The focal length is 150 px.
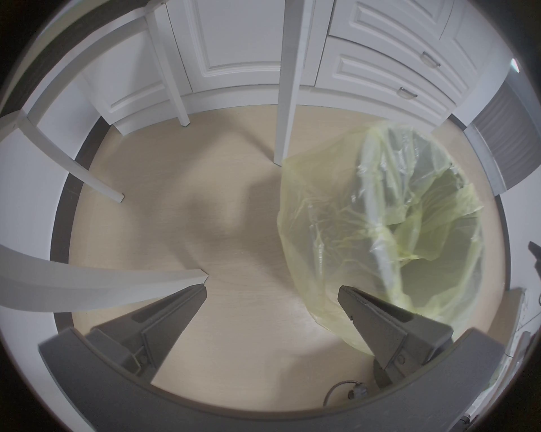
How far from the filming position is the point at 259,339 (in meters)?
0.244

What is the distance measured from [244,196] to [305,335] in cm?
33.7

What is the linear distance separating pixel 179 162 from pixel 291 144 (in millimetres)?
330

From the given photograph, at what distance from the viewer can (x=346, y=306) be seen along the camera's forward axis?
79 millimetres

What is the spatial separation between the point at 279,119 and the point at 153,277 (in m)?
0.308

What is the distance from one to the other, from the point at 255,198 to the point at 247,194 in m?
0.020

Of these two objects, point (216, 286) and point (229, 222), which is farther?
point (229, 222)

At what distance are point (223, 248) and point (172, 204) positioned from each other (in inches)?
7.10

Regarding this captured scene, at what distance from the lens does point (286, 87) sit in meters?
0.174

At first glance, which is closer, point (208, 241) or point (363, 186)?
point (363, 186)

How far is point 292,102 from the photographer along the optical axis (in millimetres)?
201

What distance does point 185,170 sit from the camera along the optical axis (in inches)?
14.11

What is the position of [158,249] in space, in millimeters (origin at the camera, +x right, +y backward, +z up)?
(-267, -292, -80)

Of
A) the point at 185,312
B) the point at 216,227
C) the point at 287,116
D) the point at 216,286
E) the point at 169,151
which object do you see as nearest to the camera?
the point at 185,312

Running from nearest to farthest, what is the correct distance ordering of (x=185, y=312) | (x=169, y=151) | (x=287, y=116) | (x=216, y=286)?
(x=185, y=312) → (x=287, y=116) → (x=216, y=286) → (x=169, y=151)

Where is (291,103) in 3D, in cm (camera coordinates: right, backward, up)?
(3.5, -19.9, 18.4)

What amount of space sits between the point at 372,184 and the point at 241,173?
319 mm

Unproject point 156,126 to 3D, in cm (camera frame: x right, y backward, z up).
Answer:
(-43.9, -41.9, 34.6)

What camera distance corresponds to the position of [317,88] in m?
0.387

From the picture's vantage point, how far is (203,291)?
0.091 meters

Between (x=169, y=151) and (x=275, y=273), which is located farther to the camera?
(x=169, y=151)

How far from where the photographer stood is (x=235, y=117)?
0.427m

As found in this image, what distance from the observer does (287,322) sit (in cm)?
25.7
